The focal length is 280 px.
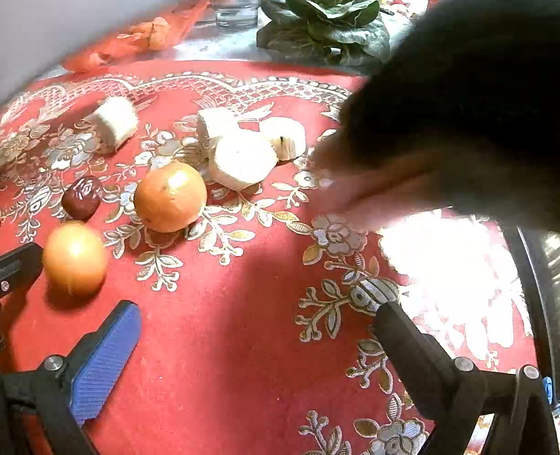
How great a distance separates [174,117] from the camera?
19.6 centimetres

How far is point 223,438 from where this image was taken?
0.084 meters

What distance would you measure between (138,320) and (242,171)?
8.7 cm

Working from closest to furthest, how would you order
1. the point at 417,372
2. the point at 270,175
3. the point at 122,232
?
the point at 417,372 < the point at 122,232 < the point at 270,175

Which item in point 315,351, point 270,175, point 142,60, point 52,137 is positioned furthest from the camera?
point 142,60

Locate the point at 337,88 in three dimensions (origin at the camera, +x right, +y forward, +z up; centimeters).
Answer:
(5.6, 23.6, 12.9)

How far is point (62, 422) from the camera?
3.9 cm

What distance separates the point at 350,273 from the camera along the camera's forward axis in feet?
0.423

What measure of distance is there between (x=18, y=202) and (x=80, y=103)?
0.450 ft

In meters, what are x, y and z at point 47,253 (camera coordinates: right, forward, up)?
(-0.102, 0.092, -0.012)

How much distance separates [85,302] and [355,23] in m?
0.334

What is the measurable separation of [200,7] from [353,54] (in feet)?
0.627

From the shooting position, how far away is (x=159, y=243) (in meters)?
0.131

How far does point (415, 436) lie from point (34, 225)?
241mm

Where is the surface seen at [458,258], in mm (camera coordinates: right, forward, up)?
(103, 136, -18)

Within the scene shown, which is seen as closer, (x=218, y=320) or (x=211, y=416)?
(x=211, y=416)

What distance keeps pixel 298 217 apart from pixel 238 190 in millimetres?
35

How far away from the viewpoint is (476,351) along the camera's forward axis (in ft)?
0.347

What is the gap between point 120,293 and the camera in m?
0.114

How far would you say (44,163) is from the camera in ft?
0.537

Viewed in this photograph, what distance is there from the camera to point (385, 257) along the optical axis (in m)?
0.135

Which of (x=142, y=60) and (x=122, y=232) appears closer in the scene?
(x=122, y=232)
